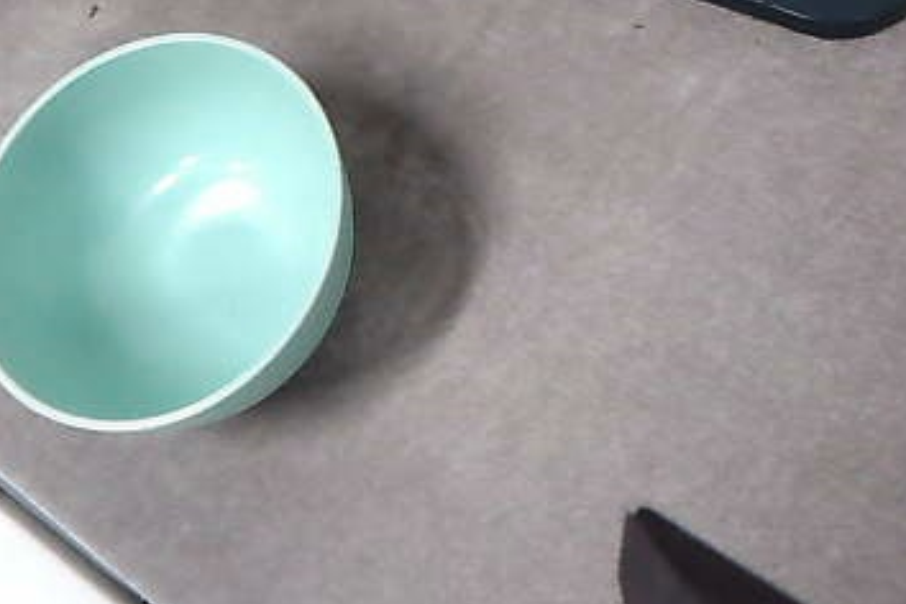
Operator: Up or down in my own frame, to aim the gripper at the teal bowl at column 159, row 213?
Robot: It's down.
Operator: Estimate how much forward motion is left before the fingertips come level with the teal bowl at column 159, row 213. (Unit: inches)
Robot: The teal bowl at column 159, row 213 is 10.2 in ahead.
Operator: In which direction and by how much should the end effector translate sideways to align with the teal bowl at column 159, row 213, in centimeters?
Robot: Estimate: 4.7 cm left.
